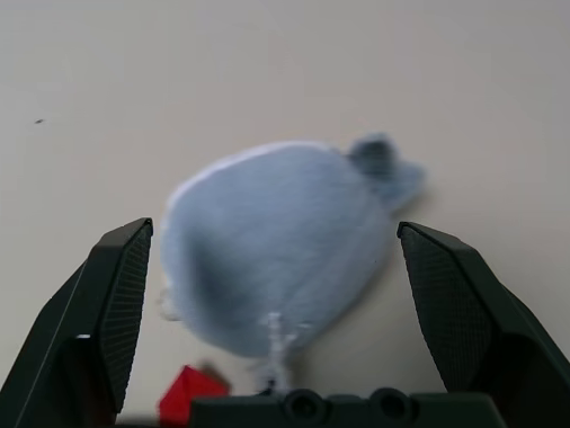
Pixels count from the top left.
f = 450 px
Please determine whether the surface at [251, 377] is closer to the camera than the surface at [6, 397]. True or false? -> False.
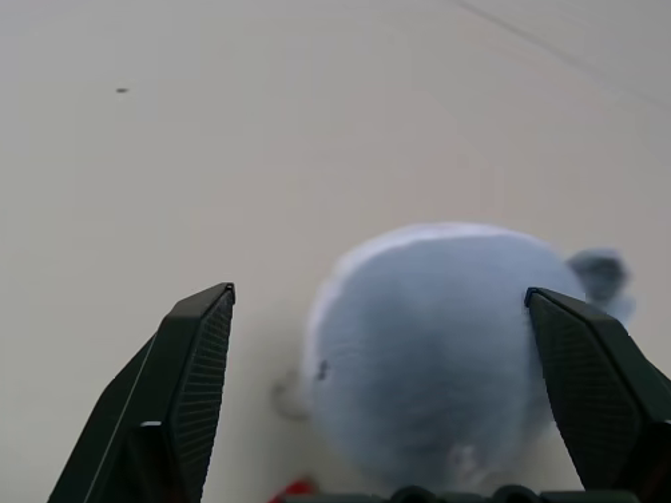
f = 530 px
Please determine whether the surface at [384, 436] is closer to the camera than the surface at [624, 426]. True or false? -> False.
